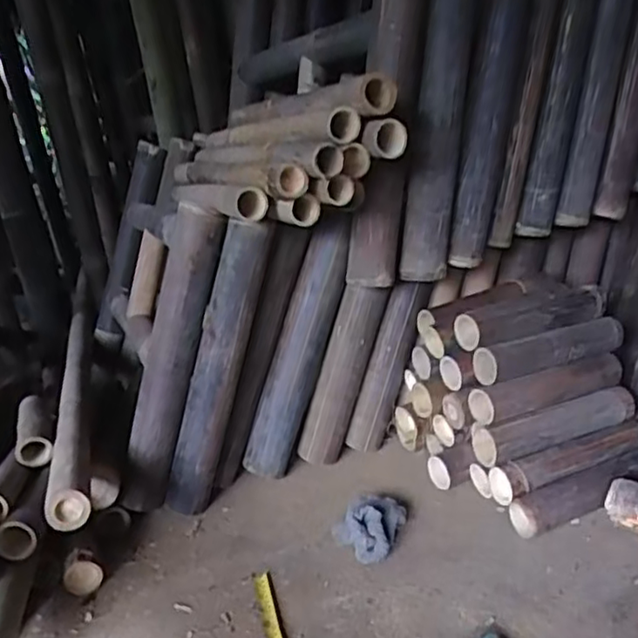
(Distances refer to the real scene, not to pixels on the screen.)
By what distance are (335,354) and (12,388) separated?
3.132ft

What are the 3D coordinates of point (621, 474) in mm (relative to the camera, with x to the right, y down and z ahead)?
(426, 219, 907)

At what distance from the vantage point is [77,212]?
6.341 ft

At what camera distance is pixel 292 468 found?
1.111 metres

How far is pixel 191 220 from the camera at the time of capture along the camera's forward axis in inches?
37.99

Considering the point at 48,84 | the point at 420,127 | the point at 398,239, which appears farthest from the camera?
the point at 48,84

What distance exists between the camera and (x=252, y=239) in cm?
95.6

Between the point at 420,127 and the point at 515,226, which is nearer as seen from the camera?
the point at 420,127

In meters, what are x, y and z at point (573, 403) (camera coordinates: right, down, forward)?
(0.390, 0.129, 0.987)

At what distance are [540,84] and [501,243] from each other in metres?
0.271

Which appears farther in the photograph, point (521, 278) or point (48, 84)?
point (48, 84)

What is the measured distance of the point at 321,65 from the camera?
3.792 feet

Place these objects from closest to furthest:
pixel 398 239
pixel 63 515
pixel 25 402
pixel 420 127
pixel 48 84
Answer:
pixel 63 515
pixel 420 127
pixel 398 239
pixel 25 402
pixel 48 84

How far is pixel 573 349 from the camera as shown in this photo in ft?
3.319

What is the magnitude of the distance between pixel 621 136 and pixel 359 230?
1.662 ft

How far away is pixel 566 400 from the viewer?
3.234 feet

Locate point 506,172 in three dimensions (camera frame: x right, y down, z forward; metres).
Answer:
(0.306, -0.239, 1.052)

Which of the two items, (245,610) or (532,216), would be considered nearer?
(245,610)

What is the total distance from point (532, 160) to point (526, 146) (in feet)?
0.095

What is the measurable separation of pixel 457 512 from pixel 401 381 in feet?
0.795

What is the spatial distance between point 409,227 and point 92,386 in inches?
35.99

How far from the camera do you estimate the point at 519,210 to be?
1.073 m

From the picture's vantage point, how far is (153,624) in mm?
845
